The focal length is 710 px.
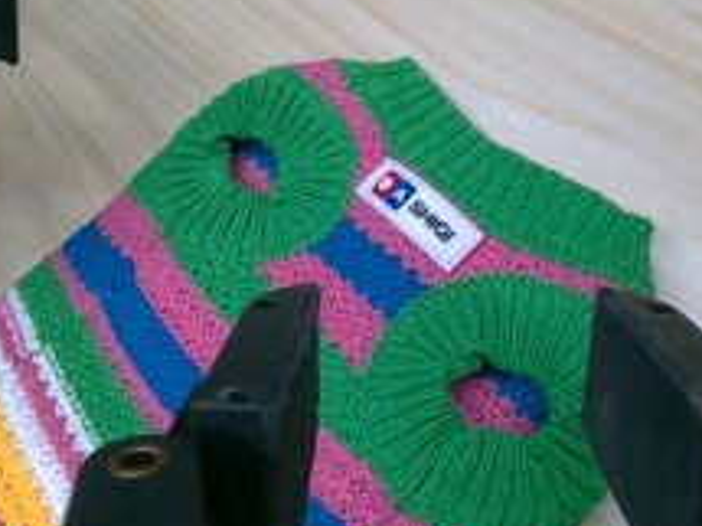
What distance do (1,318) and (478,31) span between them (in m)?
0.172

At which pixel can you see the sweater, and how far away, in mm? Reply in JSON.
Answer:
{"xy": [347, 266], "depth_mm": 193}

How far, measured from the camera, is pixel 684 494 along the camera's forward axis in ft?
0.240

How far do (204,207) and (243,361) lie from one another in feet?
0.445

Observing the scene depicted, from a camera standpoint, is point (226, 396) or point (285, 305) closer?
point (226, 396)

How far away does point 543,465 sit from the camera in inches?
5.92

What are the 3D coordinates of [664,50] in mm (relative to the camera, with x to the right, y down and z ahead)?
(92, -62, 205)

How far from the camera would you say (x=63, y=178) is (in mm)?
249

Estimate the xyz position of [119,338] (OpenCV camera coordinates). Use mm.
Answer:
(-65, 21, 201)

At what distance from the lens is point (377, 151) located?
20.6 centimetres

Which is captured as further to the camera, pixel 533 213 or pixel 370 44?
pixel 370 44

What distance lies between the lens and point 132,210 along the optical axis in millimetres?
219

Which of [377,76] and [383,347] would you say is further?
[377,76]

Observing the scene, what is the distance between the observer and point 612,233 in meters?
0.170

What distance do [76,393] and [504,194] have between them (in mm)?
129

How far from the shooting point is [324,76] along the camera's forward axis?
0.221 m

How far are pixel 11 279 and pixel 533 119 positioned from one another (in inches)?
6.80

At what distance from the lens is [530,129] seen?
0.206 m
